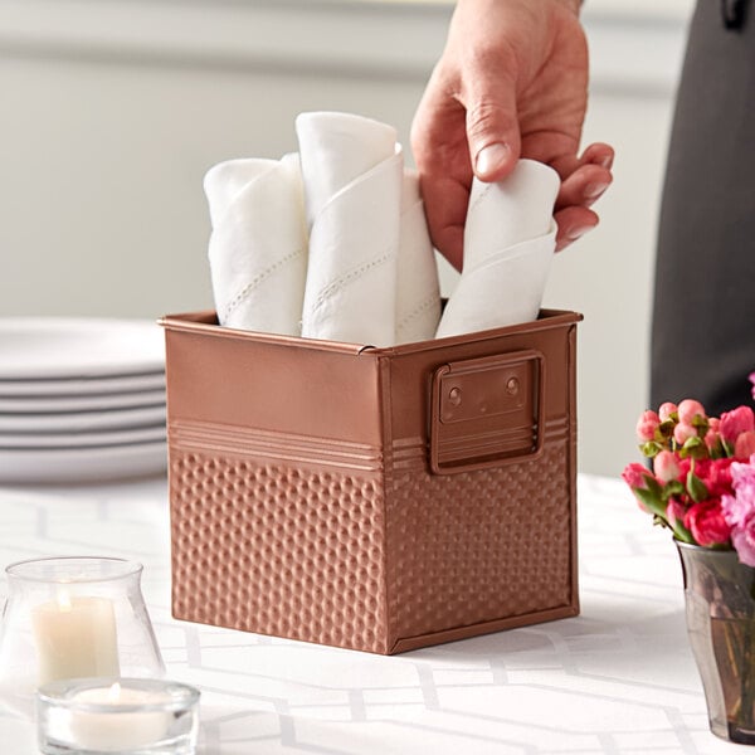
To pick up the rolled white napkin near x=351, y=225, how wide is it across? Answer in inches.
1.6
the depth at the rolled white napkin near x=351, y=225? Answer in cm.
98.5
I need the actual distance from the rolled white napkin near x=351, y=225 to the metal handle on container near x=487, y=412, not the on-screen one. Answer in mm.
106
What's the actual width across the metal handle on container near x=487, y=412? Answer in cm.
6.0
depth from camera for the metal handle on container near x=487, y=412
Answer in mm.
981
